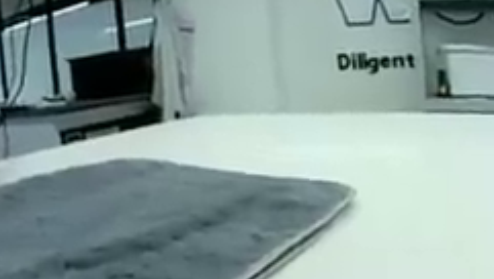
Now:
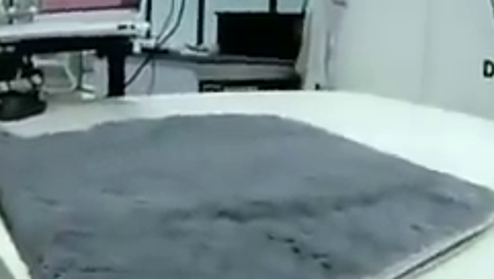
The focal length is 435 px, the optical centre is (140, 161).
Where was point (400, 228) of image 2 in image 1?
[240, 242]
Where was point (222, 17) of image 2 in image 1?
[74, 64]
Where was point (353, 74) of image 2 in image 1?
[209, 95]
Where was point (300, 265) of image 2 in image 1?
out of view
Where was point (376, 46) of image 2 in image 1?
[227, 64]
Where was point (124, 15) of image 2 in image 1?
out of view
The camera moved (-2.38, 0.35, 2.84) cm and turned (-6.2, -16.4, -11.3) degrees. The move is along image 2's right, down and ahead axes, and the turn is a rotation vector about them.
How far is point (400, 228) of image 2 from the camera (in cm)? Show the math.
Match in image 1: (240, 242)
Lens distortion: too large to triangulate
Depth ≈ 22.0 cm
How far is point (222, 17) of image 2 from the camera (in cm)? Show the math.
Match in image 1: (74, 64)
Lens distortion: too large to triangulate
Depth ≈ 389.5 cm
